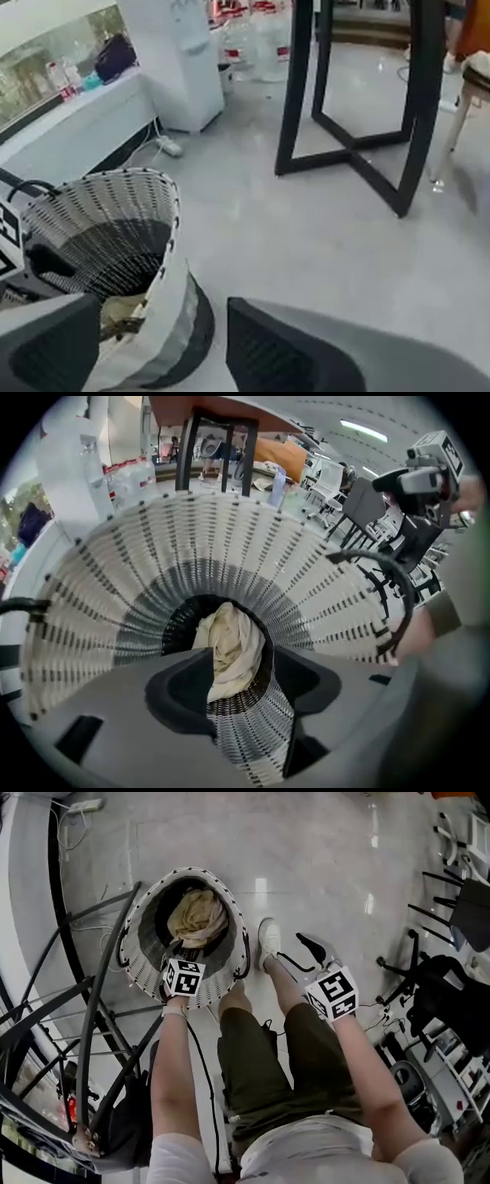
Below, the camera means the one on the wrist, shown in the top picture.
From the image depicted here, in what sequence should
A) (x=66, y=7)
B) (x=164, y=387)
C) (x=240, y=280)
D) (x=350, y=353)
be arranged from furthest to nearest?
(x=66, y=7)
(x=240, y=280)
(x=164, y=387)
(x=350, y=353)

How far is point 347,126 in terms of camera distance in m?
1.153

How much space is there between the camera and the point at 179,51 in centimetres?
87.9

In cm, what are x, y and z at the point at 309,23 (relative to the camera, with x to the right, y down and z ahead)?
(20.3, -45.6, 56.0)

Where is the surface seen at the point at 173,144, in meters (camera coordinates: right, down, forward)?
(-0.346, -0.260, 1.085)

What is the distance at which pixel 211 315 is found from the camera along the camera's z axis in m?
0.563

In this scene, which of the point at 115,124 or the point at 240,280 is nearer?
the point at 240,280

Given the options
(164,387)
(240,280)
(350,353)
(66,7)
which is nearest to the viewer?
(350,353)

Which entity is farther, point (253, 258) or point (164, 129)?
point (164, 129)

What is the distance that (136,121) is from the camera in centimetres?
108.8

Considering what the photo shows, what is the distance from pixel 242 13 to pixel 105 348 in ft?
6.008

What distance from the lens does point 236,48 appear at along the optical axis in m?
1.486

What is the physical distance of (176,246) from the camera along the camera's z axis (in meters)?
0.275

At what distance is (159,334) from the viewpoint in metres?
0.267

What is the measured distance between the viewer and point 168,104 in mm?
1113

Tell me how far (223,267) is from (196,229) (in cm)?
17.5

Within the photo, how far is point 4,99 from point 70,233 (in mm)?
999

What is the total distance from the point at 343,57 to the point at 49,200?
2329mm

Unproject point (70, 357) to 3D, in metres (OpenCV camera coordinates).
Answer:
(-0.057, 0.060, 0.057)

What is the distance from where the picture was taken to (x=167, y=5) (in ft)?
2.421

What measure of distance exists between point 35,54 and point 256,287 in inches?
58.51

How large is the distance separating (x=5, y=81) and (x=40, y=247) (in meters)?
1.139

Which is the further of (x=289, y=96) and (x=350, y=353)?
(x=289, y=96)
